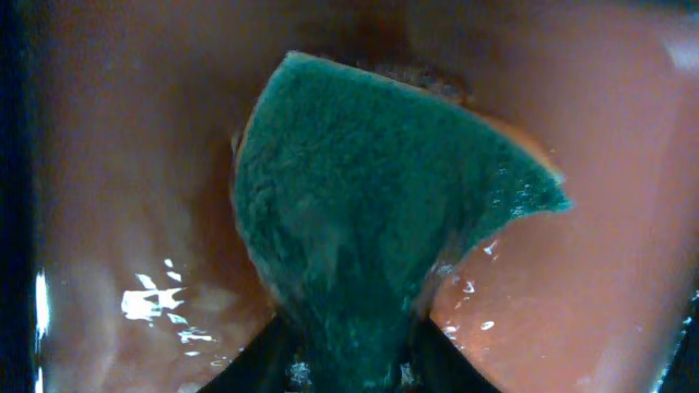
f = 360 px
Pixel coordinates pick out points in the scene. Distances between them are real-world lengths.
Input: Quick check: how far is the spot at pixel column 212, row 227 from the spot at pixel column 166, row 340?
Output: 3.6 cm
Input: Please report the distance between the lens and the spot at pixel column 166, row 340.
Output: 9.5 cm
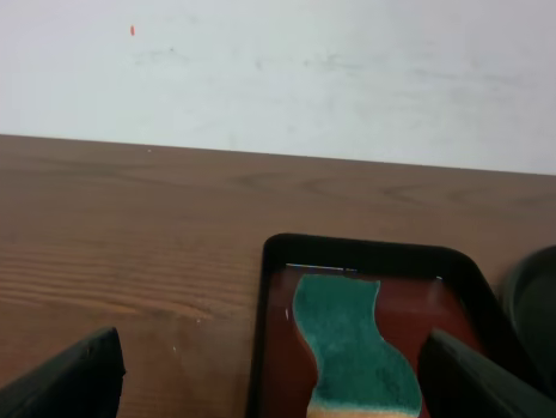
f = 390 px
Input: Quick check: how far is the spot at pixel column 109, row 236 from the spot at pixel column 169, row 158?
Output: 19.5 cm
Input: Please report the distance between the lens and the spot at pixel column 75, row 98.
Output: 56.3 cm
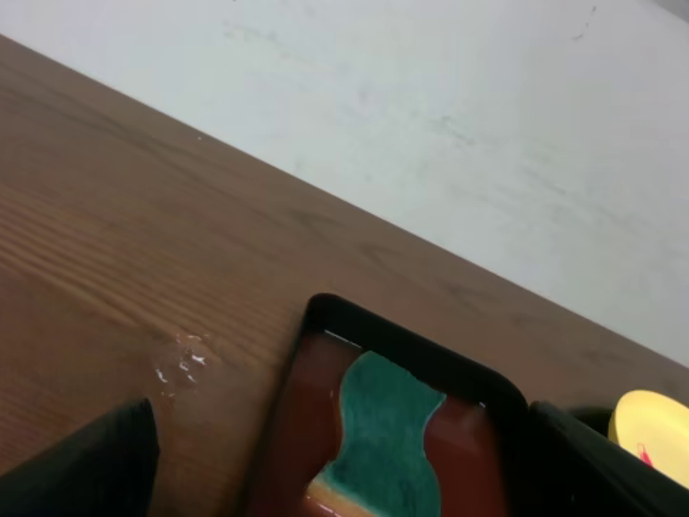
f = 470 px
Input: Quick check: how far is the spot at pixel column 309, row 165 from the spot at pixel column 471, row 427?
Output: 37.1 cm
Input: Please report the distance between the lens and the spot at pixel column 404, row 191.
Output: 59.9 cm
